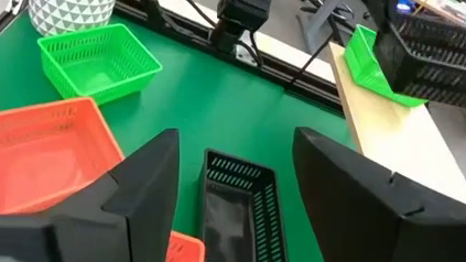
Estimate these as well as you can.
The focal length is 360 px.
In the end effector's own frame, reaching the loose black basket @ (238,200) takes a move of 4 cm to the right, 28 cm down and 31 cm forward.
